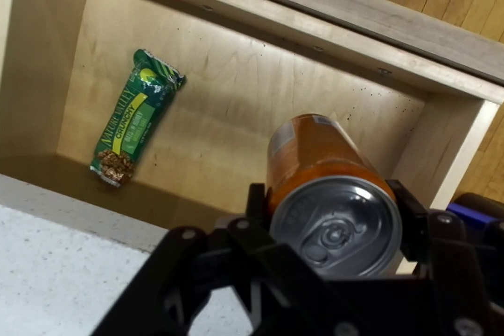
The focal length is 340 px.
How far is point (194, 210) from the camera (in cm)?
36.1
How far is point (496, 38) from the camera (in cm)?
90.2
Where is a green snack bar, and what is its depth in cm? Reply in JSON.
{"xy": [135, 122], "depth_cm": 32.8}
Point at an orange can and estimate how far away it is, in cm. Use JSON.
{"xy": [324, 196], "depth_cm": 13.9}
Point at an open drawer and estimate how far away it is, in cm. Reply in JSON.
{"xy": [220, 122], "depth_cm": 34.8}
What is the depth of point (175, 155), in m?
0.359
